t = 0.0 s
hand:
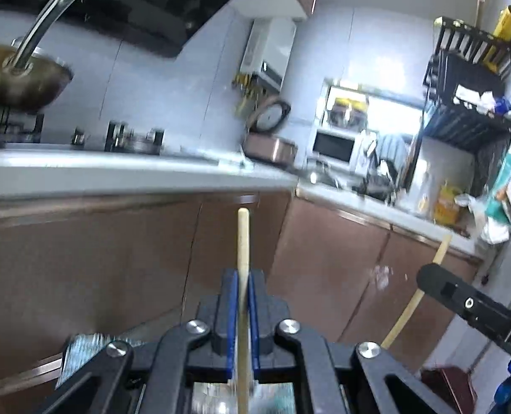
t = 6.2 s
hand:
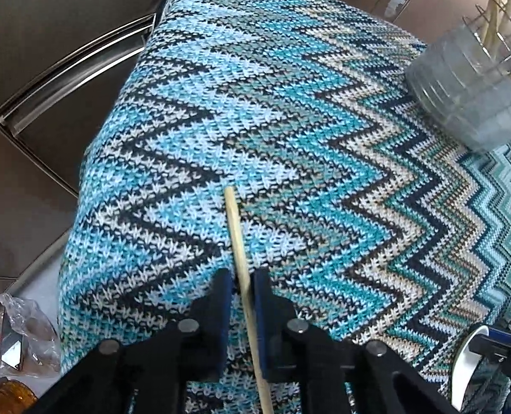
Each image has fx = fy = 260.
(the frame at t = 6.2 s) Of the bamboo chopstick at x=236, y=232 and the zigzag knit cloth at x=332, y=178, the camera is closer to the bamboo chopstick.
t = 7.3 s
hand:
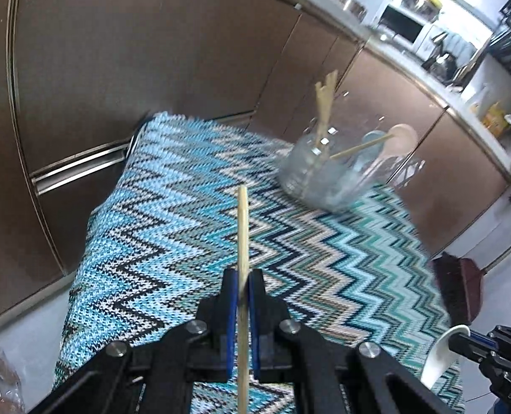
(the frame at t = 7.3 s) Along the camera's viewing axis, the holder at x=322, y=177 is 369 mm out.
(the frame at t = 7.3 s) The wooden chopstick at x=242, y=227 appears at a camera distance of 131 mm.
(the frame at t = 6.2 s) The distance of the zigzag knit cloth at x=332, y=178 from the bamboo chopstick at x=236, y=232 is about 65 mm.
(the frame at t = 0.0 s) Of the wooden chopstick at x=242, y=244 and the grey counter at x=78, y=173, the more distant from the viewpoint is the grey counter.
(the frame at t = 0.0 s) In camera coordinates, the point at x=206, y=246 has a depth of 667 mm.
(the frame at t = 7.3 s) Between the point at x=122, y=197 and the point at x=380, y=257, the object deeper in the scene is the point at x=380, y=257.
